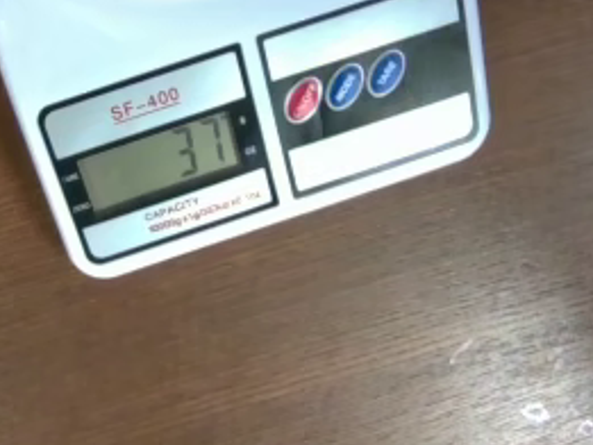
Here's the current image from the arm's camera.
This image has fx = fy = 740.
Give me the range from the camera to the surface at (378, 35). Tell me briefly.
The surface at (378, 35) sits 0.252 meters from the camera.
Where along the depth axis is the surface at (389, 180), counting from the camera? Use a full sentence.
The range from the camera to the surface at (389, 180) is 0.269 meters.
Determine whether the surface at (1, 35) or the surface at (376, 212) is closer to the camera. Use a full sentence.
Between the surface at (376, 212) and the surface at (1, 35), the nearer to the camera turns out to be the surface at (1, 35).
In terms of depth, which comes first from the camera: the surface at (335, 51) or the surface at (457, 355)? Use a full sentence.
Of the surface at (457, 355) and the surface at (335, 51), the one nearer the lens is the surface at (335, 51).
